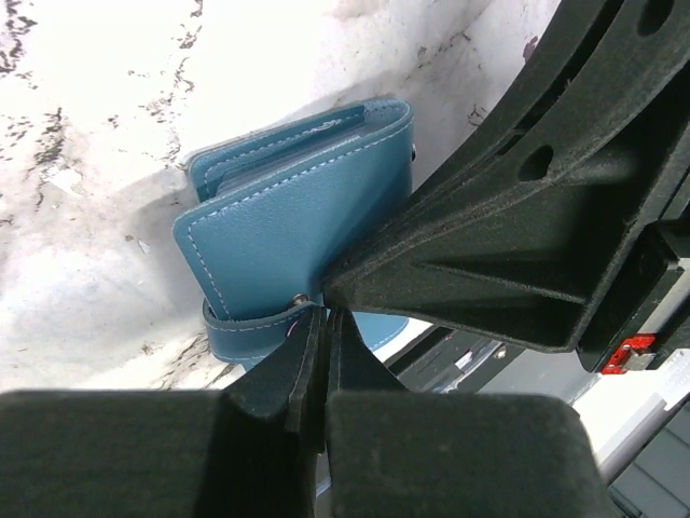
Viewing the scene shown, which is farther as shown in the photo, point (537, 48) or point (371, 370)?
point (537, 48)

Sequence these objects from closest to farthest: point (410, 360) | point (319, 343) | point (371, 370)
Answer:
point (371, 370) < point (319, 343) < point (410, 360)

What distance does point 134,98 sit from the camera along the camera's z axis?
0.098 m

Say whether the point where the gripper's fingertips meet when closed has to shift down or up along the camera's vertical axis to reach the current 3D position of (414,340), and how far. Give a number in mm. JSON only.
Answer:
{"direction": "down", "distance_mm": 27}

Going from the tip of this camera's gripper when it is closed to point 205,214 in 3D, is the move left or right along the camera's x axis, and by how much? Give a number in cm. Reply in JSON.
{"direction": "left", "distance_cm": 3.0}

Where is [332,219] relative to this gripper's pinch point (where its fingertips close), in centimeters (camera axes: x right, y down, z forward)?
(0.2, -3.3, -1.6)

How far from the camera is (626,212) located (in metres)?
0.097

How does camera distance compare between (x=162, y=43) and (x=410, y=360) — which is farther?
(x=410, y=360)

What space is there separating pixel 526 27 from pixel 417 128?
6.0 centimetres

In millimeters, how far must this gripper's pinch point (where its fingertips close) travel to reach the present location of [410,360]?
137

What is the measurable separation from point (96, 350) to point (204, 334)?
0.114 ft

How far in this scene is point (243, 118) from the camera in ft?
0.382

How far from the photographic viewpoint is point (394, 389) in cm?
7.8

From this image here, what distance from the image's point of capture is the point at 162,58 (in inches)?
3.83

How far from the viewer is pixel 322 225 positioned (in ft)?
0.434

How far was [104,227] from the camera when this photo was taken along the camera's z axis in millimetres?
111

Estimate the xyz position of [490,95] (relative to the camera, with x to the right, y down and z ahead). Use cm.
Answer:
(5.8, -6.9, 17.2)

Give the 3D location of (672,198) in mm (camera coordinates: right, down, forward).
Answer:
(70, -14, 91)

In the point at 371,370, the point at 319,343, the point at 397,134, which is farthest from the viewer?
the point at 397,134

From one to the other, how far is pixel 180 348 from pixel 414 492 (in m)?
0.137

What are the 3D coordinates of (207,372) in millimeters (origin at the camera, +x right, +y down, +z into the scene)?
(-55, 42, 165)

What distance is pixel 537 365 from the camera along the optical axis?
1.501 ft

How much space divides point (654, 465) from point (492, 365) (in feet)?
7.256

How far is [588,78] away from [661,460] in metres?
2.515

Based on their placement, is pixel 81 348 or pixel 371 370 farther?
pixel 81 348

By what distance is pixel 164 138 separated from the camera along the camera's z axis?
0.352 feet

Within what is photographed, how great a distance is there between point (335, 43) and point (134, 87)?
0.056 m
